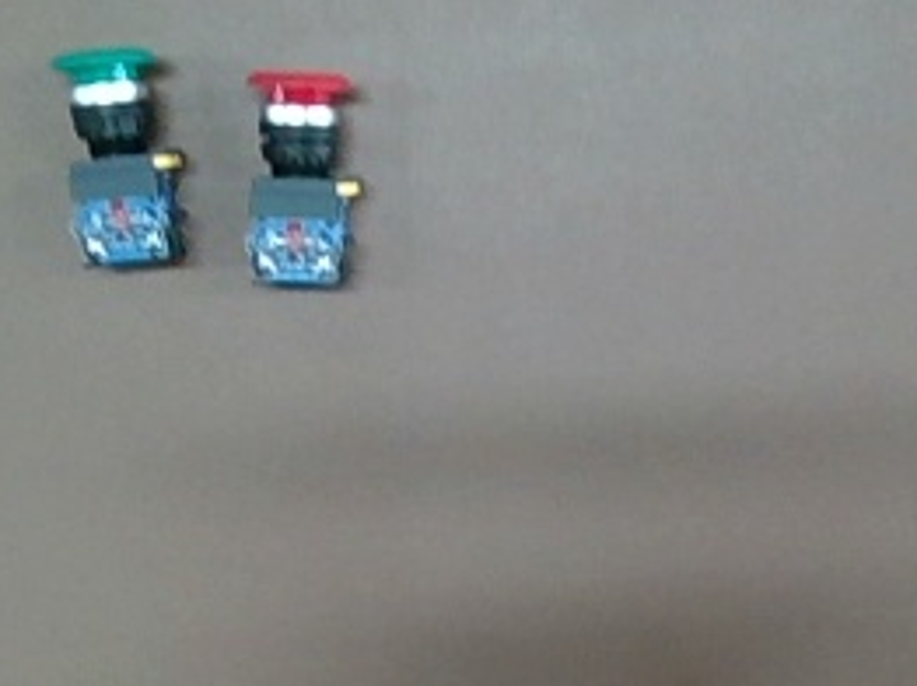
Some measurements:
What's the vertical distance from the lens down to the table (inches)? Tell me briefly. The lens's height over the table is 21.3 in.
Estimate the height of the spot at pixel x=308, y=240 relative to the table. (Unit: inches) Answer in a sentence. Measured up from the table, the spot at pixel x=308, y=240 is at 1.1 in.
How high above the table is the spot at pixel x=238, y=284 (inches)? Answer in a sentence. Relative to the table, the height of the spot at pixel x=238, y=284 is 0.0 in.
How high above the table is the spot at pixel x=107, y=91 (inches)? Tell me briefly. The spot at pixel x=107, y=91 is 1.0 in above the table.
